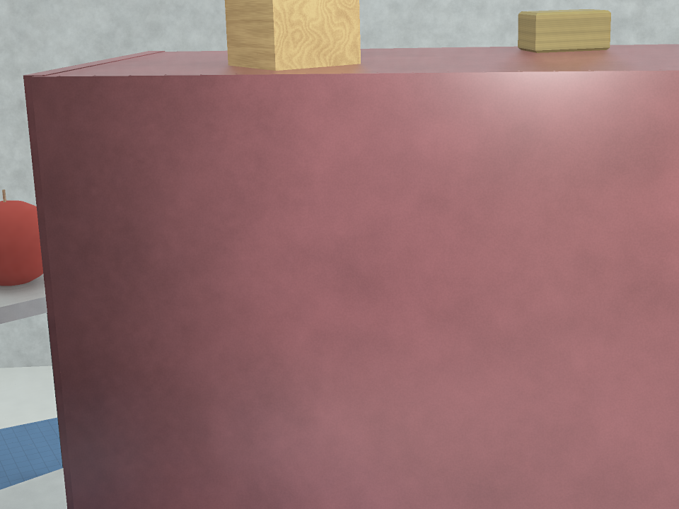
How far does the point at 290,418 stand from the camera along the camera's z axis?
0.58 meters

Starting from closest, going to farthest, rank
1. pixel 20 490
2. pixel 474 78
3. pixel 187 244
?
pixel 474 78, pixel 187 244, pixel 20 490

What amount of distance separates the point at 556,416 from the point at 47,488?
2.120 ft

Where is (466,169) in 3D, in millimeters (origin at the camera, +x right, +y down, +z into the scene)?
(63, -42, 527)

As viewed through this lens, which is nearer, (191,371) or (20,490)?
(191,371)

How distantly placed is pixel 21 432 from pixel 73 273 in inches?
26.84

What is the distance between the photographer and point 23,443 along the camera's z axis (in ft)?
3.86

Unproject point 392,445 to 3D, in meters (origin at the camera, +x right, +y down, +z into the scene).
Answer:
(0.028, 0.103, 0.573)

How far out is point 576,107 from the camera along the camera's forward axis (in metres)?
0.51

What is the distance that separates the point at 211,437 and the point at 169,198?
0.449 ft

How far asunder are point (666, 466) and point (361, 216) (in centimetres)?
20.1

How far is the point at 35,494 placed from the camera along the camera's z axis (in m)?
1.03

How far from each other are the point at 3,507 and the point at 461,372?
2.015 feet

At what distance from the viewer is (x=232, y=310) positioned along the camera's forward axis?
1.878ft

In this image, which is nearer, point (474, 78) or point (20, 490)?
point (474, 78)

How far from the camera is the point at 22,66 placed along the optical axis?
320.5cm

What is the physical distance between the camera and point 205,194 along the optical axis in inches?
22.00

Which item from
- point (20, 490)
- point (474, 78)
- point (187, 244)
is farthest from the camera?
point (20, 490)

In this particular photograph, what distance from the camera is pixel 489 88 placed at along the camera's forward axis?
0.52 m

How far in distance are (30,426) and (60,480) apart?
0.603 feet

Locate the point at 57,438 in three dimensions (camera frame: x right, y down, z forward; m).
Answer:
(-0.313, 0.205, 1.186)

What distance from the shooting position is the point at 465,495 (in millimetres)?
572
